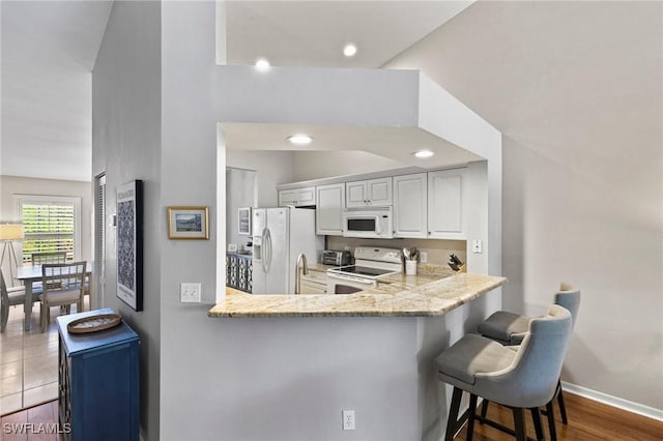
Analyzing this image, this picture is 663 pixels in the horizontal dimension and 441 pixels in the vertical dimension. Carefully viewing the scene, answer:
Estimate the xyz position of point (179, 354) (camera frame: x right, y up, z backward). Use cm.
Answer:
(-85, -75, -171)

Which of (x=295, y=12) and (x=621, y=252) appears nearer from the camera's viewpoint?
(x=621, y=252)

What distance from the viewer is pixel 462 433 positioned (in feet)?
6.98

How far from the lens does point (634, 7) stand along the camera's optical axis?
7.60 ft

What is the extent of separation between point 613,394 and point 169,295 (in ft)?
11.1

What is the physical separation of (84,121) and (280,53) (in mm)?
2945

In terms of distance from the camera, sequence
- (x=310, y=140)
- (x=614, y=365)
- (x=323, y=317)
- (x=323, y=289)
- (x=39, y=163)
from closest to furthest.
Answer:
(x=323, y=317)
(x=310, y=140)
(x=614, y=365)
(x=323, y=289)
(x=39, y=163)

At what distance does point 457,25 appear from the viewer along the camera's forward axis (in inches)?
131

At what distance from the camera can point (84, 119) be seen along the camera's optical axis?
4133 millimetres

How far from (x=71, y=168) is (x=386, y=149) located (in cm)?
692

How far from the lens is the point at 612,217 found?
243cm

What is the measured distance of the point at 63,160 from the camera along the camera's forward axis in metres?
5.68

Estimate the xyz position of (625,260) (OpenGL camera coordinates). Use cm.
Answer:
(228, -31, -238)

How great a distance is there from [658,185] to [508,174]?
1.01 metres

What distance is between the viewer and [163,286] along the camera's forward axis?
1728 mm

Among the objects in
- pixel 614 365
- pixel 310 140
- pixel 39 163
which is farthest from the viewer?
pixel 39 163

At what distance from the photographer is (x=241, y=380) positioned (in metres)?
1.73

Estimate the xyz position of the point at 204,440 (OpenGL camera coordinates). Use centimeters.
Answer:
(-71, -124, -173)

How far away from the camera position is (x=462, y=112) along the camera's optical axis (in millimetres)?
2266

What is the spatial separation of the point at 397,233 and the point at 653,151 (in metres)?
2.22

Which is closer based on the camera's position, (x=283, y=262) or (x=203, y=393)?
(x=203, y=393)

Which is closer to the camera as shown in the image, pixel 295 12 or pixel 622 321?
pixel 622 321

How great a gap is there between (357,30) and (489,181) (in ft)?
6.81
